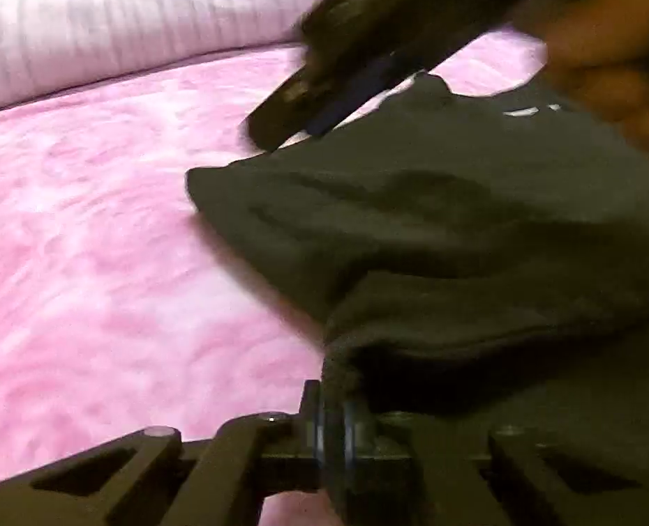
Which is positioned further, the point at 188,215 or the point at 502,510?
the point at 188,215

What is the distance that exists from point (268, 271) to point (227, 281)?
0.02m

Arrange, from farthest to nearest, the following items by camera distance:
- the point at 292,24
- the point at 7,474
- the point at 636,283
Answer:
1. the point at 292,24
2. the point at 636,283
3. the point at 7,474

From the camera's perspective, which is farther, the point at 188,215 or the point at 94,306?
the point at 188,215

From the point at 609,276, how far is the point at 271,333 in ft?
0.46

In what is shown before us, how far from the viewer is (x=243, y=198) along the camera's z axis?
9.90 inches

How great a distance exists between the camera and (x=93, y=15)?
436 mm

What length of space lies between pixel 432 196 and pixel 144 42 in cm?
37.2

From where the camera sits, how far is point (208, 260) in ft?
0.79

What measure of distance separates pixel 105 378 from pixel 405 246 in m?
0.13

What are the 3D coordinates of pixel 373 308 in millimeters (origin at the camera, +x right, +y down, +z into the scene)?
(17, 16, 181)

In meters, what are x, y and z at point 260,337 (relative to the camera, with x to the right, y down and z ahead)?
(-0.025, 0.029, 0.199)

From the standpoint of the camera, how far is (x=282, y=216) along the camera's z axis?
23.5cm

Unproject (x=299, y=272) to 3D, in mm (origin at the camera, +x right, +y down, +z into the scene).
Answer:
(-10, 4, 209)

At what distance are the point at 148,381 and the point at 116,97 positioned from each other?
34.1 cm

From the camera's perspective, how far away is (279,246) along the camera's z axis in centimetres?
22.0

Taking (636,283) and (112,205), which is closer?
(636,283)

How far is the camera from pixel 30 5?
413mm

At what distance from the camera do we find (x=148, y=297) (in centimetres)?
22.1

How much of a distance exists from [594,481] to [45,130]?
443 mm

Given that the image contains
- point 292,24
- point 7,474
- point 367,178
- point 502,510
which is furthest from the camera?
point 292,24

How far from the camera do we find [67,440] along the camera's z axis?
157 mm

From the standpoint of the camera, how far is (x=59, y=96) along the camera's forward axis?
0.45 m
